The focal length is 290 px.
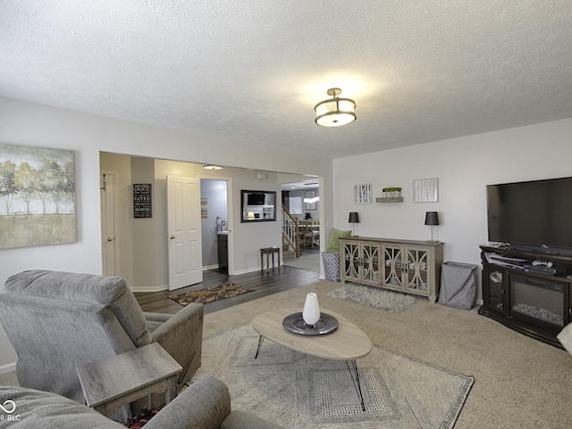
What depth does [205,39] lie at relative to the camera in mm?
1712

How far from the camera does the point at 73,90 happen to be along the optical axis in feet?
8.02

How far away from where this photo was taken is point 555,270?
2.82 metres

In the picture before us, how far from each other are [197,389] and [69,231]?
2467 mm

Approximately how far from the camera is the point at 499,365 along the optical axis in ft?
7.95

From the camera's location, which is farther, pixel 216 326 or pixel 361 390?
pixel 216 326

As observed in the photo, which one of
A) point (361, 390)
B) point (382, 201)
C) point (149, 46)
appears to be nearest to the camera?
point (149, 46)

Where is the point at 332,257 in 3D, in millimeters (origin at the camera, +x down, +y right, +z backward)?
(815, 877, -5342)

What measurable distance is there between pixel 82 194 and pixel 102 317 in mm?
1916

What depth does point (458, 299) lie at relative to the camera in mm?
3810

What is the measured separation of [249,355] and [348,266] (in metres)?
2.84

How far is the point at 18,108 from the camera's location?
2.61 metres

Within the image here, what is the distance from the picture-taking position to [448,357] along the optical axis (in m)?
2.58

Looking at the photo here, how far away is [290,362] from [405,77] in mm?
2594

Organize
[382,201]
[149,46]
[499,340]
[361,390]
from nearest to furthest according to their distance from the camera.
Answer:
1. [149,46]
2. [361,390]
3. [499,340]
4. [382,201]

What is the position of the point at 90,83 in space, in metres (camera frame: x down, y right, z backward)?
(-1.03, -1.54, -2.31)

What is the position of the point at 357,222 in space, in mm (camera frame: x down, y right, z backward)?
(155, 1356, -5354)

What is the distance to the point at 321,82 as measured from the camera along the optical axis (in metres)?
2.28

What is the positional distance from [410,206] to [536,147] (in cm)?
176

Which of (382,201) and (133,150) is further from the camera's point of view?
(382,201)

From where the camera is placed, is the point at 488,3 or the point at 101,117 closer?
the point at 488,3

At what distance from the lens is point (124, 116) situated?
3.06m

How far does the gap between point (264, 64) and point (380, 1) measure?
0.86 m
